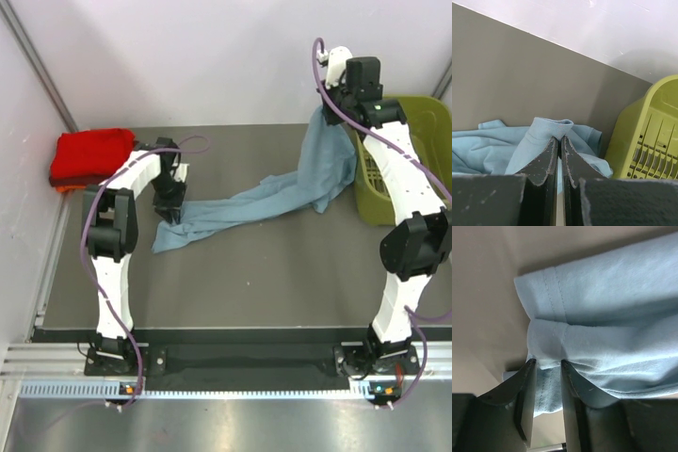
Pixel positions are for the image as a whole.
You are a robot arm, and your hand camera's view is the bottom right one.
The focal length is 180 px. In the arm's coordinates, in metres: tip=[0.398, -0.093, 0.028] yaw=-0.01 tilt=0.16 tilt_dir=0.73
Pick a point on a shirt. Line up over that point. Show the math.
Shirt: pixel (620, 320)
Spot straight below the gripper: (547, 363)
Offset right in the image ≈ 0.046 m
Offset up in the image ≈ 0.045 m
Image right, in the arm's axes = (cos(yaw), sin(yaw)) = (cos(-0.01), sin(-0.01)) = (1.000, -0.010)
Image up, in the arm's axes = (-sin(yaw), cos(yaw)) = (0.010, 1.000)
Move = offset right × image right + offset up × image up = 0.046 × (1.000, -0.010) + 0.045 × (0.010, 1.000) = (0.046, 0.045) m
Target = tip + move = (0.398, -0.093) + (0.046, 0.045) = (0.444, -0.048) m
Distance to move = √(0.046² + 0.045²) = 0.064 m
Lined up before moving (within 0.02 m)? 0.064 ≥ 0.02, so no
